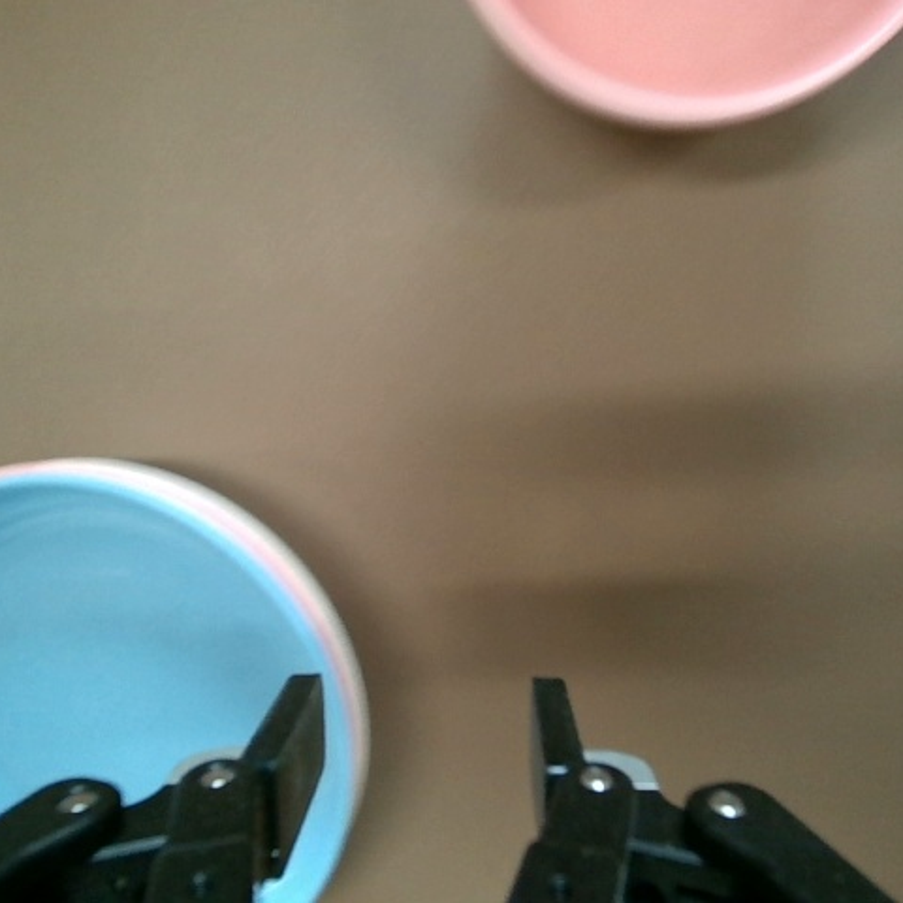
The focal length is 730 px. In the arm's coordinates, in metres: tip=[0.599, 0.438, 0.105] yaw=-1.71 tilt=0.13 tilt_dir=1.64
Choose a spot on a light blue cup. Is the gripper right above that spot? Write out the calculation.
Light blue cup: at (91, 619)
Going straight down, the gripper lands at: (483, 571)
Offset right in the image ≈ -0.151 m
Offset up in the image ≈ -0.017 m
Image right, in the arm's axes = (cos(yaw), sin(yaw)) = (cos(-1.71), sin(-1.71)) = (-0.139, -0.990)
Image up, in the arm's axes = (-sin(yaw), cos(yaw)) = (0.990, -0.139)
Move = offset right × image right + offset up × image up = -0.151 × (-0.139, -0.990) + (-0.017) × (0.990, -0.139) = (0.004, 0.152) m
New position = tip + move = (0.599, 0.438) + (0.004, 0.152) = (0.603, 0.590) m
Distance to move = √(0.004² + 0.152²) = 0.152 m
Lined up (within 0.02 m)? 0.152 ≥ 0.02, so no
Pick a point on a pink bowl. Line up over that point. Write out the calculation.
Pink bowl: at (665, 64)
Going straight down, the gripper lands at: (483, 571)
Offset right in the image ≈ 0.061 m
Offset up in the image ≈ 0.169 m
Image right, in the arm's axes = (cos(yaw), sin(yaw)) = (cos(-1.71), sin(-1.71)) = (-0.139, -0.990)
Image up, in the arm's axes = (-sin(yaw), cos(yaw)) = (0.990, -0.139)
Move = offset right × image right + offset up × image up = 0.061 × (-0.139, -0.990) + 0.169 × (0.990, -0.139) = (0.159, -0.084) m
New position = tip + move = (0.599, 0.438) + (0.159, -0.084) = (0.758, 0.354) m
Distance to move = √(0.159² + (-0.084)²) = 0.180 m
Already lined up (within 0.02 m)? 0.180 ≥ 0.02, so no
